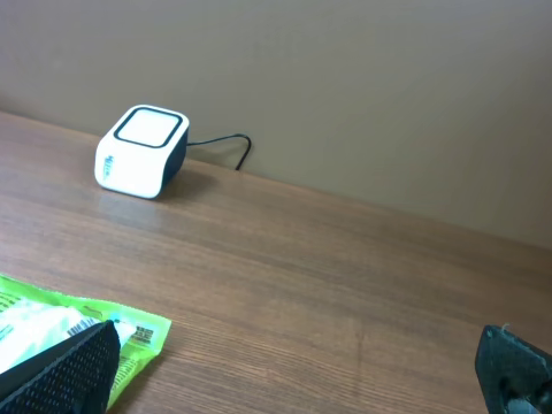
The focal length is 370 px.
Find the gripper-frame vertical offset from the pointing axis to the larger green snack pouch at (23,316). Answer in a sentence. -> The gripper's vertical error to the larger green snack pouch at (23,316), expressed in its own frame, is 10.1 cm down.
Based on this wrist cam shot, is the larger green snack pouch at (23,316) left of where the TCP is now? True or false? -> true
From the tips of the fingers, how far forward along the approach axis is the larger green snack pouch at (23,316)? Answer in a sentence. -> The forward offset of the larger green snack pouch at (23,316) from the gripper's fingertips along the gripper's axis is 12.3 cm.
